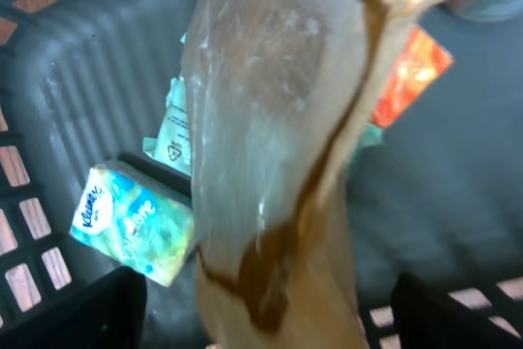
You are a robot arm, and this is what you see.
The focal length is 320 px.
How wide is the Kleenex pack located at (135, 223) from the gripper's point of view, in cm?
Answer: Something like 7.3 cm.
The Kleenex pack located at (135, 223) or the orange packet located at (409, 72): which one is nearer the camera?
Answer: That would be the orange packet.
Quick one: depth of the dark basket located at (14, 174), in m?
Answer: Roughly 0.192 m from the viewpoint.
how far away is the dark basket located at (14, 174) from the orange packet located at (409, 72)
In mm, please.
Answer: Roughly 235 mm.
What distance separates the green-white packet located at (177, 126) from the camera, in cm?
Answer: Roughly 18.0 cm.
